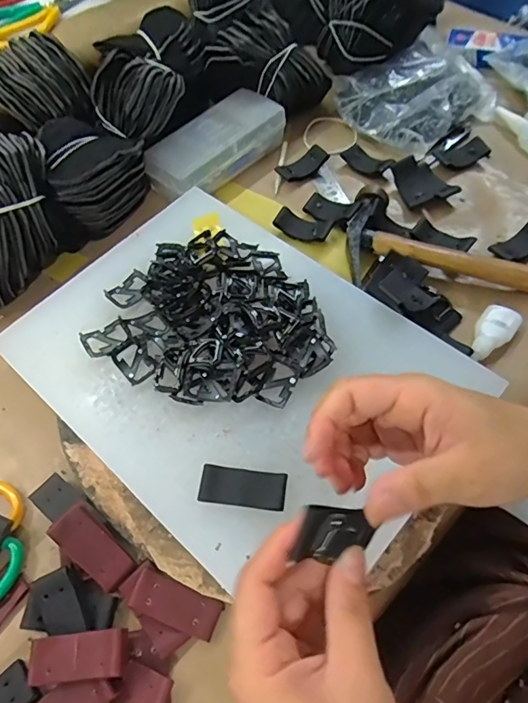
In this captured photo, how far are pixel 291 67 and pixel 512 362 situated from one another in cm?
38.2

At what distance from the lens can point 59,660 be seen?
0.296 metres

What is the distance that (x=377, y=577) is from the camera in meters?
0.321

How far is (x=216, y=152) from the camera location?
19.68 inches

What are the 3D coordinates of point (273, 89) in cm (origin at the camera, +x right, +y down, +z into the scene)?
(1.0, -28.6, 53.1)

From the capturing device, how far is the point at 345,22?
54.1cm

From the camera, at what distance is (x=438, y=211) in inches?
20.12

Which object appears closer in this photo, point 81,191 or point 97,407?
point 97,407

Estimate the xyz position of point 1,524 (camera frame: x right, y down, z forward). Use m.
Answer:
(-0.195, 0.129, 0.344)

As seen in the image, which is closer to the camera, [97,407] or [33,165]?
[97,407]

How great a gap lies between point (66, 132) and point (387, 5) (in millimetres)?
363

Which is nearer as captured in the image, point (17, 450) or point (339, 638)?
point (339, 638)

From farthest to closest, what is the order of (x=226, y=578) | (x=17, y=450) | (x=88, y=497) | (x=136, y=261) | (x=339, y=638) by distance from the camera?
1. (x=136, y=261)
2. (x=17, y=450)
3. (x=88, y=497)
4. (x=226, y=578)
5. (x=339, y=638)

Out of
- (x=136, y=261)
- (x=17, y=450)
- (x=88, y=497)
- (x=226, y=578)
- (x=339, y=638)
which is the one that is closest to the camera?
(x=339, y=638)

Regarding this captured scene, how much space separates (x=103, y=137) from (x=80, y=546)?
0.393m

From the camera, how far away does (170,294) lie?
15.98 inches

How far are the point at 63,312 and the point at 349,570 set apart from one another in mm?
327

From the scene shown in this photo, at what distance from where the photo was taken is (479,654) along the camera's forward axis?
1.079 ft

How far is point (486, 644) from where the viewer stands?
0.335 m

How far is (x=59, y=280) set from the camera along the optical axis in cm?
48.1

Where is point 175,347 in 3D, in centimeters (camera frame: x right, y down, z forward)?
(-7.4, -0.3, 39.3)

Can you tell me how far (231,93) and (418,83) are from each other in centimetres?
21.4

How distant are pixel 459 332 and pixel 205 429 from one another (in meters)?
0.252
